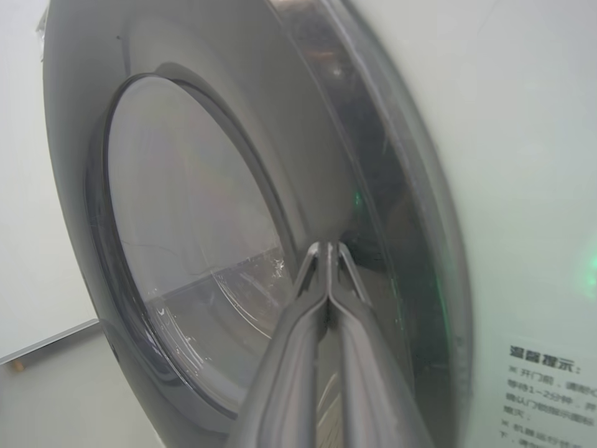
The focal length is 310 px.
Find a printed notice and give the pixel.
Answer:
(548, 386)

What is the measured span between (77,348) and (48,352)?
10.3cm

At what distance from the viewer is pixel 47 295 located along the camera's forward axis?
2.935 feet

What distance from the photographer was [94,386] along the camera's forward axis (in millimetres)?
809

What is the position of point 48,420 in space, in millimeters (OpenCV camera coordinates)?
(-599, 470, 704)

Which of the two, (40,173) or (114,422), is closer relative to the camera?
(114,422)

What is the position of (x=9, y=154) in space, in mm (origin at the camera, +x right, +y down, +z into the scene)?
(-711, -170, 781)

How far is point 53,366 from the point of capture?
92.1 centimetres

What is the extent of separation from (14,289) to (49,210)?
233 mm

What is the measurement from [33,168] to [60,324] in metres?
0.468

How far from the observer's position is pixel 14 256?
0.826 meters

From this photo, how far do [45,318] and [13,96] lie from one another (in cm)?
60.3

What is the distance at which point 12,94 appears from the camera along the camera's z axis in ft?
2.510

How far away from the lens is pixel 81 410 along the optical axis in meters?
0.725

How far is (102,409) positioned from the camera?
721 mm

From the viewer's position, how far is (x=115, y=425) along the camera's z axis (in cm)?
66.8
